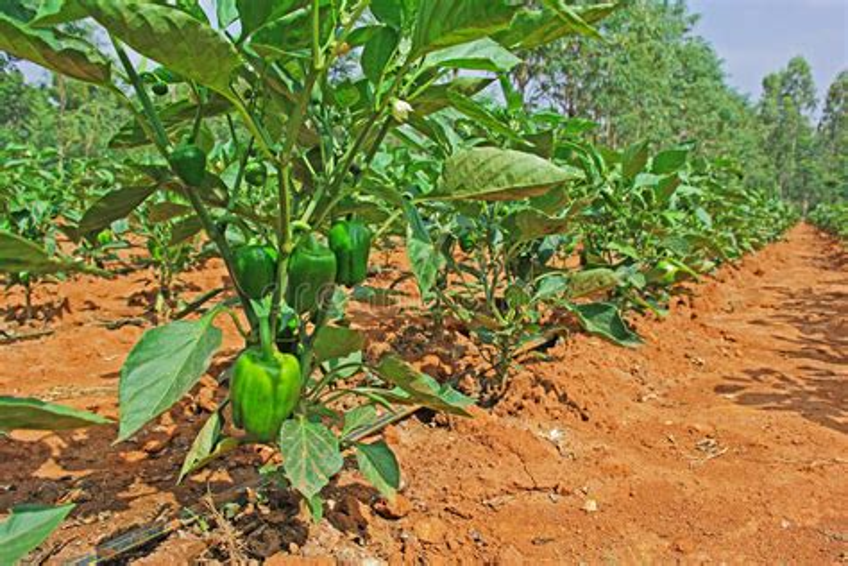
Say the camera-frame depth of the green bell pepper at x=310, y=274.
93.0cm
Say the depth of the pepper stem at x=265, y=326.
92.4cm
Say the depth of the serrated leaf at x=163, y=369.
83.8cm
